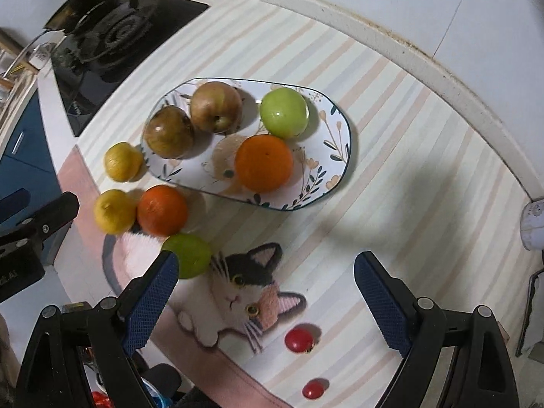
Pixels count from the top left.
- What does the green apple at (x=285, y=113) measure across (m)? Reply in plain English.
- From the image, the width of the green apple at (x=285, y=113) is estimated at 0.053 m.
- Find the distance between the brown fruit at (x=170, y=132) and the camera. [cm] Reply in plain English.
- The camera is separated from the brown fruit at (x=170, y=132) by 25.3 cm.
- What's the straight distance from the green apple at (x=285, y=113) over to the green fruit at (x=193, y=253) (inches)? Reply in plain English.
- Between the green apple at (x=285, y=113) and the green fruit at (x=193, y=253), the distance is 7.1 in.
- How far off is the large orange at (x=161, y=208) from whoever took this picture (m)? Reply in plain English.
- From the lens, the large orange at (x=161, y=208) is about 0.252 m away.
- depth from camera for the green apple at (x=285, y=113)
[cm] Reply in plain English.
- Looking through the camera, the green apple at (x=285, y=113) is about 24.5 cm away.
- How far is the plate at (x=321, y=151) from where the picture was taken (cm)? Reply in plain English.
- Looking through the camera, the plate at (x=321, y=151) is about 27.7 cm away.
